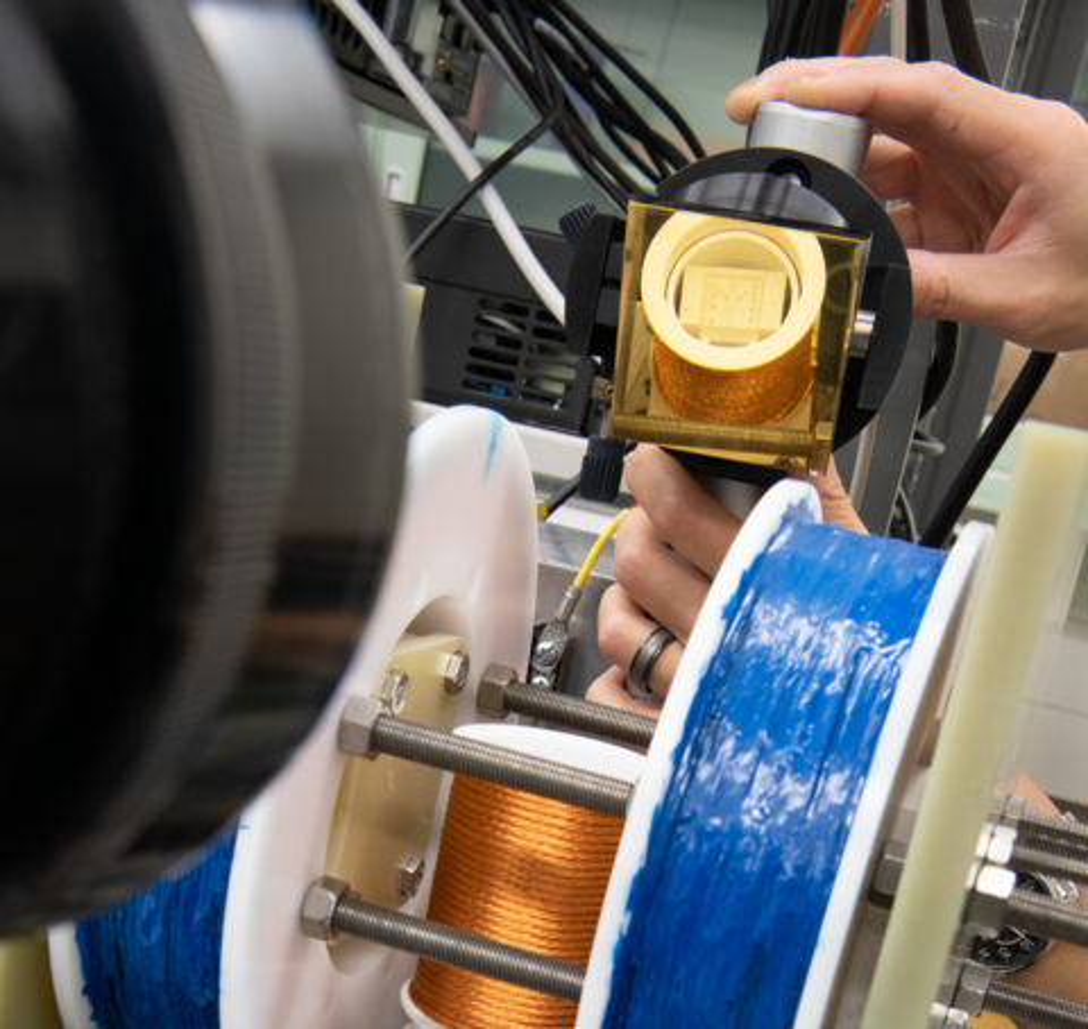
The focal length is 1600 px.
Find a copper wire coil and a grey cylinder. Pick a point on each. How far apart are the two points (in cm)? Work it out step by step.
Copper wire coil: at (733, 386), depth ≈ 37.7 cm
Grey cylinder: at (812, 134), depth ≈ 42.0 cm
Gap across the image ≈ 7.4 cm
Depth gap = 42.0 - 37.7 = 4.3 cm
Total distance = √(gap across the image² + depth gap²) = √(7.4² + 4.3²) = 8.6 cm
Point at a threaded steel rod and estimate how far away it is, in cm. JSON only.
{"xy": [502, 767], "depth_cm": 34.1}
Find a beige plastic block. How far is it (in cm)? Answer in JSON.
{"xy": [393, 785], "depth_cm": 37.7}
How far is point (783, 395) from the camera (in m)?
0.382
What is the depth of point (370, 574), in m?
0.219
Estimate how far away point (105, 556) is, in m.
0.198
